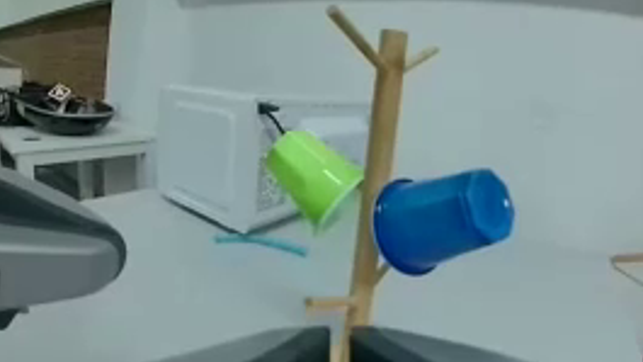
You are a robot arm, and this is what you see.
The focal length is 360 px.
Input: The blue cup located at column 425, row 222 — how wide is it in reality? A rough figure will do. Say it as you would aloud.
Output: five centimetres
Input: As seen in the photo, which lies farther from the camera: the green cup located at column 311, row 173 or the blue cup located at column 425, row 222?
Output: the green cup
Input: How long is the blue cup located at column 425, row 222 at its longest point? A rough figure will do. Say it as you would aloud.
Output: nine centimetres
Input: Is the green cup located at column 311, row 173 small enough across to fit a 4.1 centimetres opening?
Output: no
